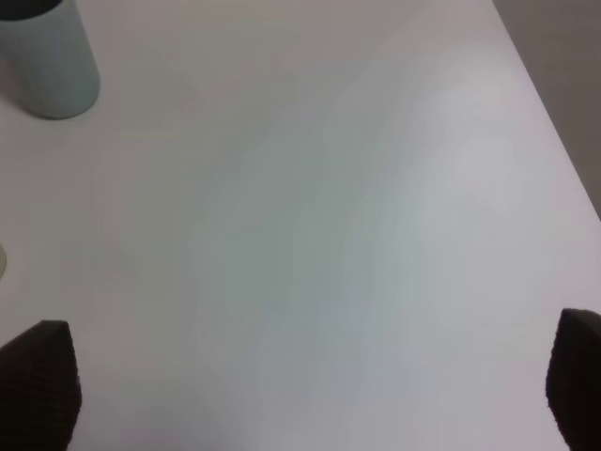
[request] What is the lateral distance, with direction, from the gripper tips to the teal cup at pixel (46, 56)?
[reply] left 0.176 metres
[request] Along the approach axis, how far is the teal cup at pixel (46, 56) ahead of the jaws?
[reply] about 0.335 metres
[request] On the wrist camera, does the arm need to shift up or down to be pointed dead at the teal cup at pixel (46, 56)?
[reply] up
